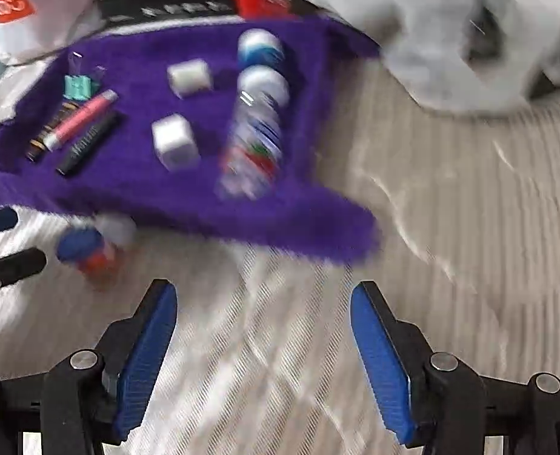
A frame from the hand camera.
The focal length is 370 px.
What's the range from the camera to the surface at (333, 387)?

Roughly 18.7 centimetres.

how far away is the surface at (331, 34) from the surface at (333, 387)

Roughly 27.0 centimetres.

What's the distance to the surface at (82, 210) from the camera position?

Roughly 25.8 centimetres.

